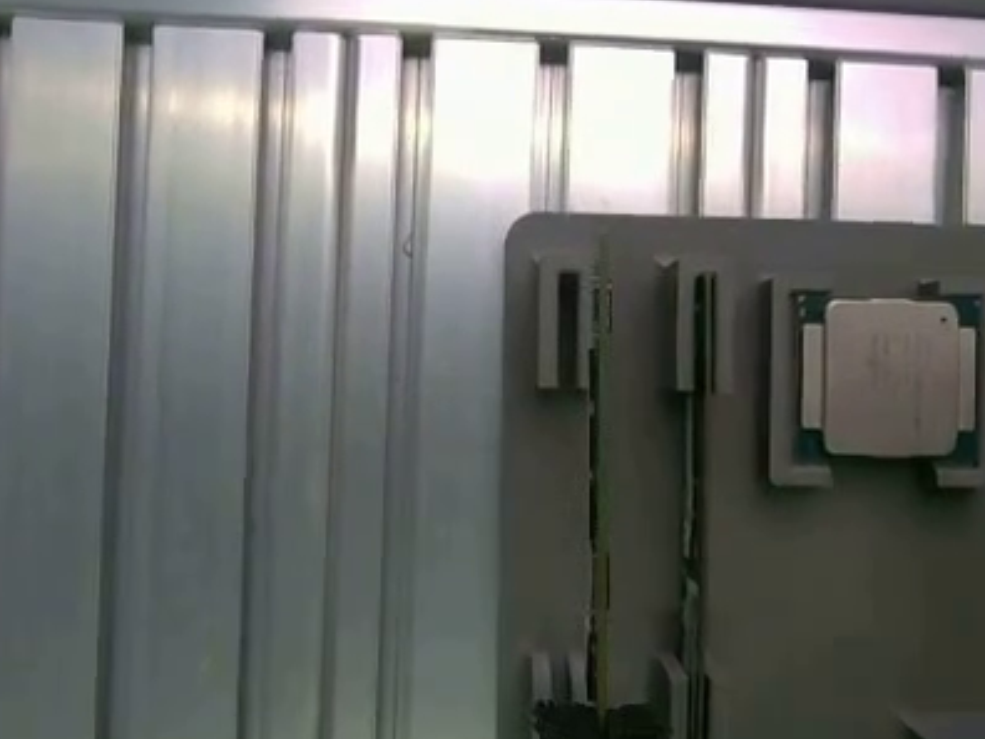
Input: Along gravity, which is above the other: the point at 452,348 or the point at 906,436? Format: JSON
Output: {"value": "point at 906,436"}
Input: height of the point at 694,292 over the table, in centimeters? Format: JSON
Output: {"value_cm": 3.2}
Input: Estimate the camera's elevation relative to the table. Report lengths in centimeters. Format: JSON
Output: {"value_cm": 28.4}
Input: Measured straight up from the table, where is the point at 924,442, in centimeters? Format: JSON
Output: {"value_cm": 2.3}
